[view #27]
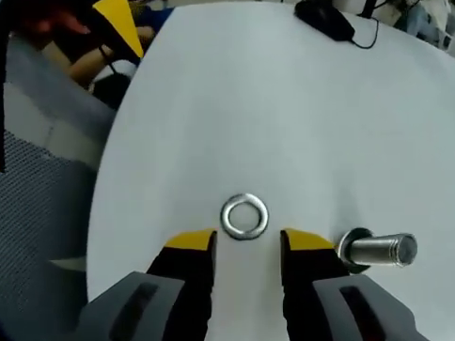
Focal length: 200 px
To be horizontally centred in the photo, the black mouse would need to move left.
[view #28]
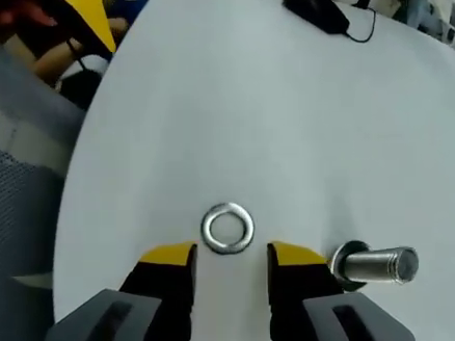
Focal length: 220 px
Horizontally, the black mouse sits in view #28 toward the right.
